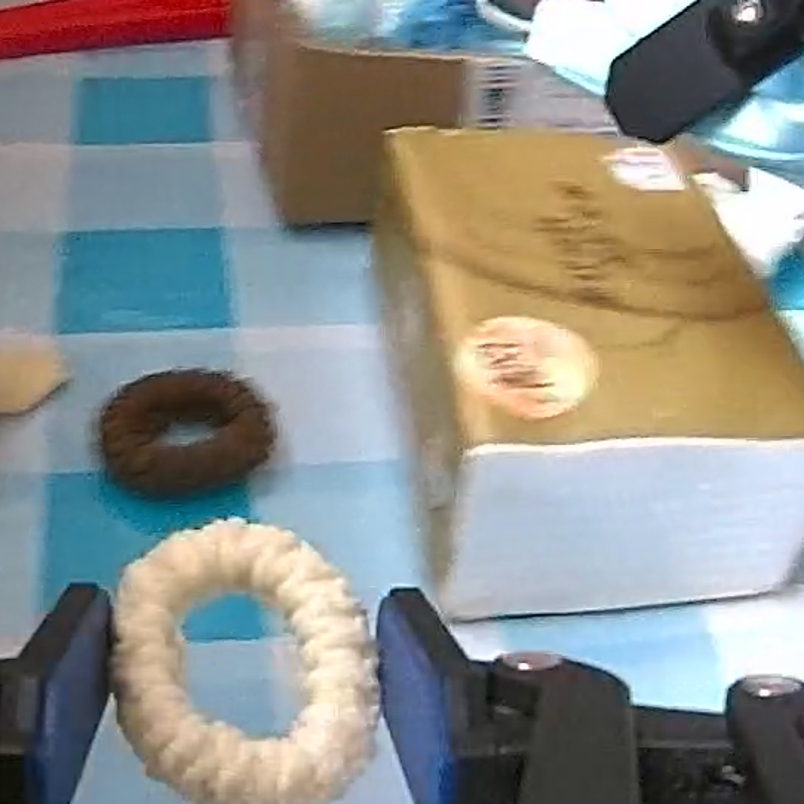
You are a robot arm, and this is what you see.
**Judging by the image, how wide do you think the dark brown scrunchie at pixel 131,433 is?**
Roughly 4.6 centimeters

